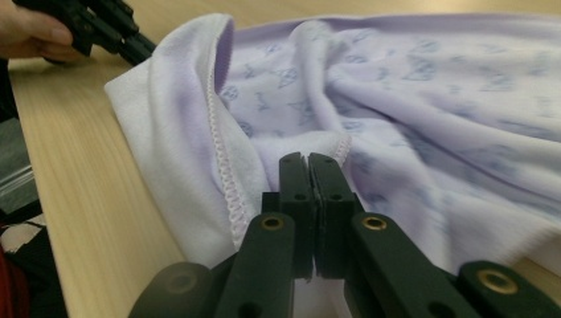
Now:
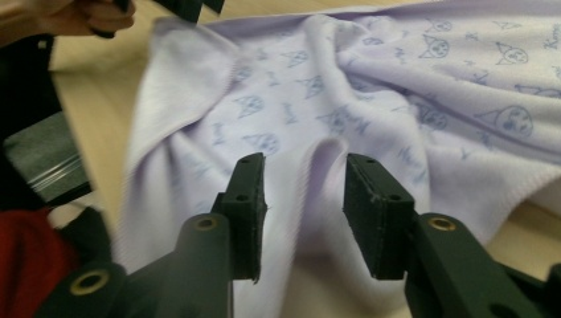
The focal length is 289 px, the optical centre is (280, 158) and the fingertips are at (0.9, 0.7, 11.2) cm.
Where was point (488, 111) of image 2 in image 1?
[475, 149]
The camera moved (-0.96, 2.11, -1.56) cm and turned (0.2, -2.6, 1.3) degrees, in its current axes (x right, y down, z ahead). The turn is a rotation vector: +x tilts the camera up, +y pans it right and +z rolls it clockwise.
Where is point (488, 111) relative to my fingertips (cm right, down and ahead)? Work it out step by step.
In image 1: (475, 149)
Lens distortion: small
With the camera's turn undone = (475, 149) rotated by (-0.2, 2.6, -1.3) degrees = (494, 145)
Shift in y = 145 - 111 = 34 px
Pixels from centre = 145 - 158 = -13 px
Depth = (focal length * move down - pixels from centre * move ahead) / shift = (289 * 2.11 - (-13) * (-1.56)) / 34 = (609.79 - 20.28) / 34 = 589.51 / 34 = 17.3 cm
Right of the camera ≈ 12.6 cm
Down from the camera ≈ -2.8 cm
From the fingertips = (right, down, depth) - fingertips = (12.6, -2.8, 17.3) - (0.9, 0.7, 11.2) = (11.7, -3.5, 6.1) cm
Between the fingers? no
